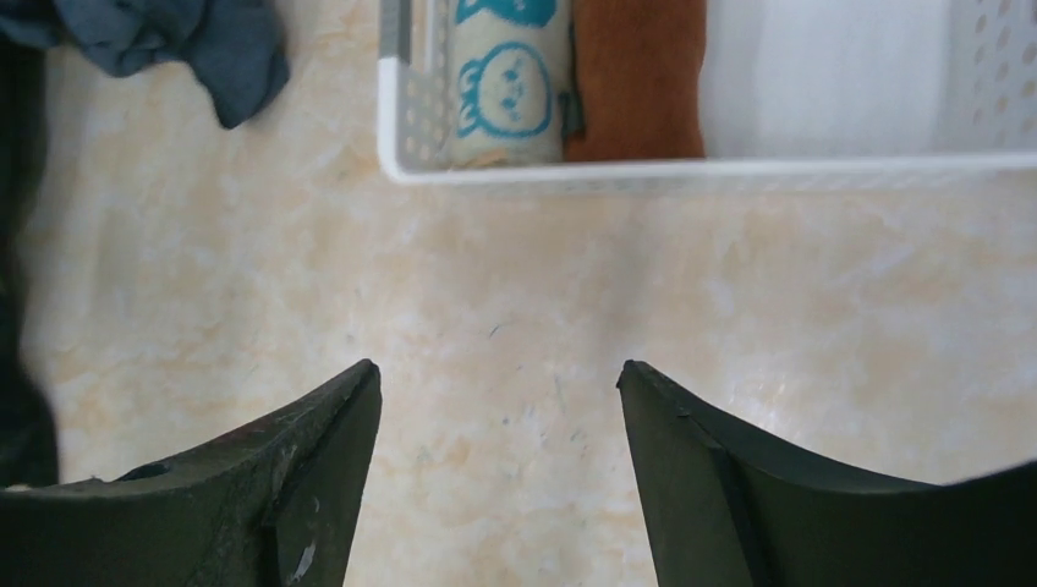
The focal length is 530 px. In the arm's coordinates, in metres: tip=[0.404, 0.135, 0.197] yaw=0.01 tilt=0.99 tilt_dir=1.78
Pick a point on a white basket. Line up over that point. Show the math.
White basket: at (977, 140)
Where the gripper would land: (591, 357)
Error right in the image ≈ 0.189 m
Error up in the image ≈ 0.105 m
Image right, in the arm's axes = (cos(yaw), sin(yaw)) = (cos(0.01), sin(0.01)) = (1.000, 0.010)
Image up, in the arm's axes = (-sin(yaw), cos(yaw)) = (-0.010, 1.000)
Move = error right · image right + error up · image up = 0.189 · (1.000, 0.010) + 0.105 · (-0.010, 1.000) = (0.188, 0.107) m
New position = tip + move = (0.404, 0.135) + (0.188, 0.107) = (0.592, 0.242) m
Distance to move = √(0.188² + 0.107²) = 0.216 m
Lined up already (within 0.02 m)? 0.216 ≥ 0.02, so no
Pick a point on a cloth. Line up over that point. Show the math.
Cloth: at (638, 39)
Where the gripper would land: (591, 357)
Error right in the image ≈ 0.034 m
Error up in the image ≈ 0.152 m
Image right, in the arm's axes = (cos(yaw), sin(yaw)) = (cos(0.01), sin(0.01)) = (1.000, 0.010)
Image up, in the arm's axes = (-sin(yaw), cos(yaw)) = (-0.010, 1.000)
Move = error right · image right + error up · image up = 0.034 · (1.000, 0.010) + 0.152 · (-0.010, 1.000) = (0.032, 0.152) m
New position = tip + move = (0.404, 0.135) + (0.032, 0.152) = (0.436, 0.287) m
Distance to move = √(0.032² + 0.152²) = 0.155 m
Lined up already (within 0.02 m)? 0.155 ≥ 0.02, so no
